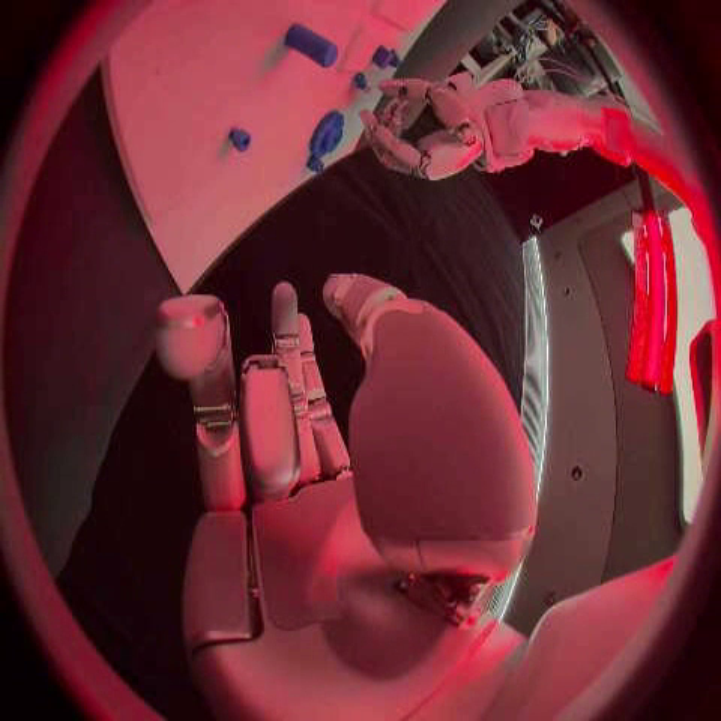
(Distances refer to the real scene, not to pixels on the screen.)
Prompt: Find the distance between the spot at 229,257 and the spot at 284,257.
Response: About 0.09 m.

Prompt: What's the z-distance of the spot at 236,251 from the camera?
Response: About 0.22 m.

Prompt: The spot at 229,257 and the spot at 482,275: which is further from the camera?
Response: The spot at 482,275.

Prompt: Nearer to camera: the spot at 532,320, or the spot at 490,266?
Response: The spot at 490,266.

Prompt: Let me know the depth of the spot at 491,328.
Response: About 1.25 m.

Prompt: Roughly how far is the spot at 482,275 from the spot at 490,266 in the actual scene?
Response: About 0.22 m.

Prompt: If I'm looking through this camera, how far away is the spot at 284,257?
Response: About 0.28 m.

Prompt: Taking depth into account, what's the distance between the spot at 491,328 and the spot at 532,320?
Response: About 1.23 m.

